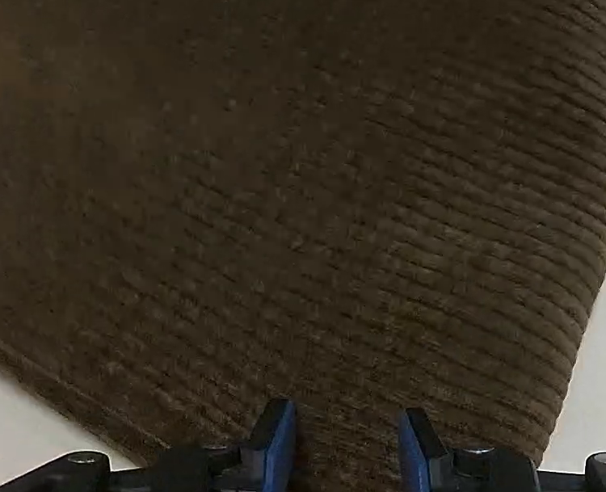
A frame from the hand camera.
depth order the spot at pixel (509, 299) vs the spot at pixel (63, 23) - farther ... spot at pixel (63, 23)
the spot at pixel (486, 331) range from camera (cm) ... 18
deeper of the spot at pixel (25, 342) and the spot at pixel (23, 3) ... spot at pixel (23, 3)
the spot at pixel (23, 3) / the spot at pixel (63, 23) distance (cm) ... 3
camera depth of the spot at pixel (516, 89) (cm) ... 21
measured depth of the spot at pixel (14, 174) (cm) ... 22
